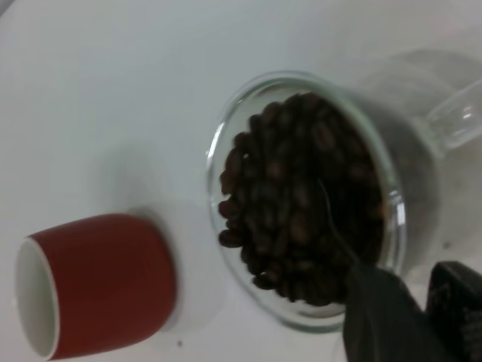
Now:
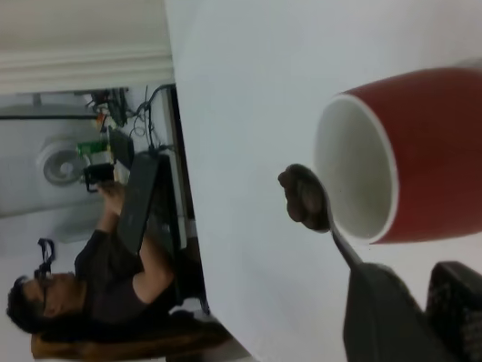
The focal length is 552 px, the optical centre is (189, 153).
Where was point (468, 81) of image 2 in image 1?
[123, 225]
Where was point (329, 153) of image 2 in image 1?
[24, 285]
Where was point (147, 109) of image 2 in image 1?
out of view
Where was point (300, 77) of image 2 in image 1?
[37, 215]
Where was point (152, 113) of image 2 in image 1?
out of view
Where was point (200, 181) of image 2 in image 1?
out of view
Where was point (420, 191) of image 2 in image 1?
[74, 313]
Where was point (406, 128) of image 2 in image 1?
[66, 264]
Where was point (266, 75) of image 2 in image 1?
[13, 212]
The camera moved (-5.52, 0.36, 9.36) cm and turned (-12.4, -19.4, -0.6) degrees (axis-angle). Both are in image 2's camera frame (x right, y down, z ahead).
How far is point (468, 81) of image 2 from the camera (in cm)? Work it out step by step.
Match in image 1: (123, 225)
Lens distortion: small
Corrected for the turn = (123, 225) rotated by (12.4, 19.4, 0.6) degrees = (313, 104)
Disparity in x = 313 - 468 = -155 px
Pixels from centre = 313 - 189 = 124 px
Depth = (focal length * move right - pixels from centre * move ahead) / disparity = (552 * (-5.52) - 124 * 9.36) / (-155) = (-3047.04 - 1160.64) / (-155) = -4207.68 / (-155) = 27.1 cm
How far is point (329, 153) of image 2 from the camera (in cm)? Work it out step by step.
Match in image 1: (24, 285)
Lens distortion: small
Corrected for the turn = (24, 285) rotated by (12.4, 19.4, 0.6) degrees = (217, 159)
Disparity in x = 217 - 329 = -112 px
Pixels from centre = 217 - 189 = 28 px
Depth = (focal length * move right - pixels from centre * move ahead) / disparity = (552 * (-5.52) - 28 * 9.36) / (-112) = (-3047.04 - 262.08) / (-112) = -3309.12 / (-112) = 29.5 cm
